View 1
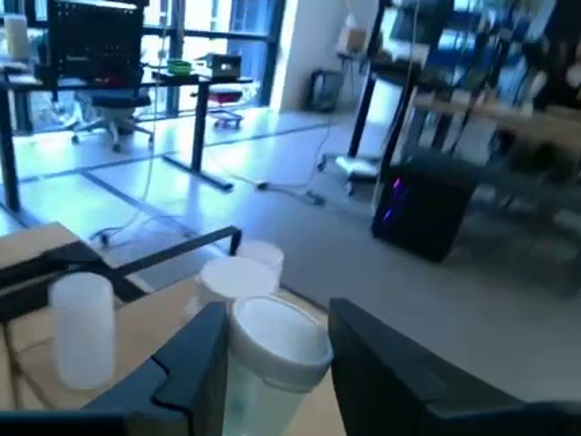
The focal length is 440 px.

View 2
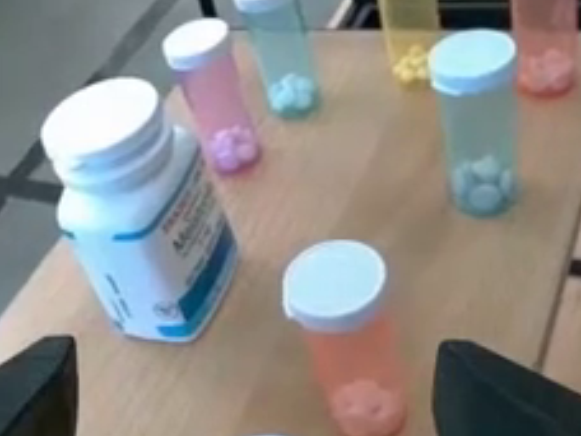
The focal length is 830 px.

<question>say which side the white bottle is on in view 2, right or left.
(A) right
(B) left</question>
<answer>(B)</answer>
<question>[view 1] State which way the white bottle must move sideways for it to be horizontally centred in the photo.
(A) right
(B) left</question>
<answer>(A)</answer>
